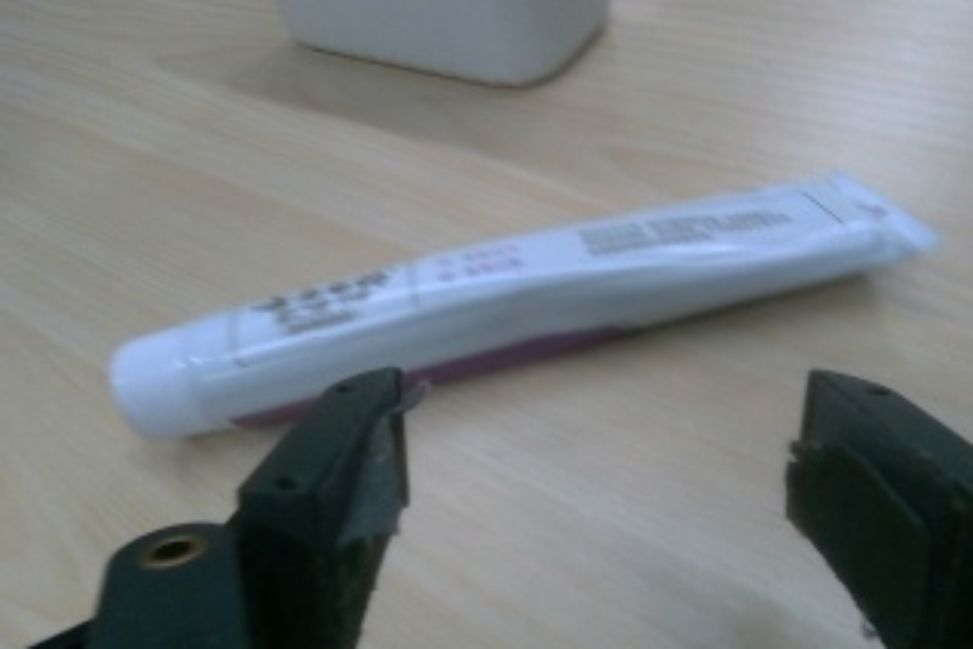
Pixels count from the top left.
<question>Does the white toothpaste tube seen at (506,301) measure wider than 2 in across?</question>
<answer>no</answer>
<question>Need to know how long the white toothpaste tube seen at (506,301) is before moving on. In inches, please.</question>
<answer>7.8 in</answer>
